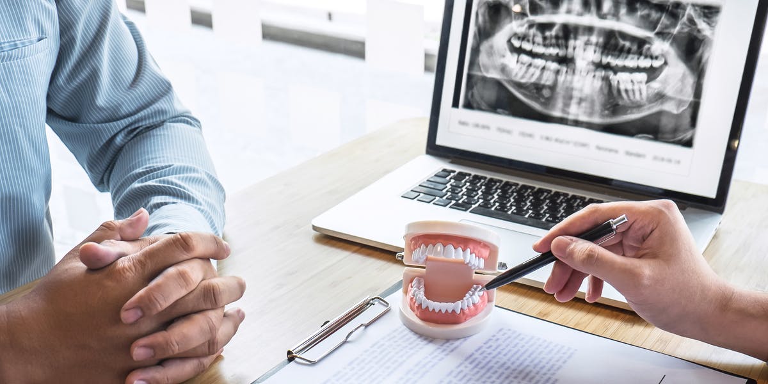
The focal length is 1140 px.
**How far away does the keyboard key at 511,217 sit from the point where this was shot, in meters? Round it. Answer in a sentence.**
In this image, the depth of the keyboard key at 511,217 is roughly 1.19 m.

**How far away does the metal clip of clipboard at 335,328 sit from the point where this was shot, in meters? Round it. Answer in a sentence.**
In this image, the depth of the metal clip of clipboard at 335,328 is roughly 0.98 m.

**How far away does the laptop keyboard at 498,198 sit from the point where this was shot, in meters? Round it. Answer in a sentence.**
In this image, the depth of the laptop keyboard at 498,198 is roughly 1.24 m.

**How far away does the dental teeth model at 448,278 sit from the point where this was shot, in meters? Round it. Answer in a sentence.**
In this image, the depth of the dental teeth model at 448,278 is roughly 1.00 m.

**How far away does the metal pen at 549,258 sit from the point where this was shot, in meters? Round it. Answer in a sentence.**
In this image, the depth of the metal pen at 549,258 is roughly 0.98 m.

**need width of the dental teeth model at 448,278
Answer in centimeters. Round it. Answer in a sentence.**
A gripper closing on the dental teeth model at 448,278 needs an opening of about 8 cm.

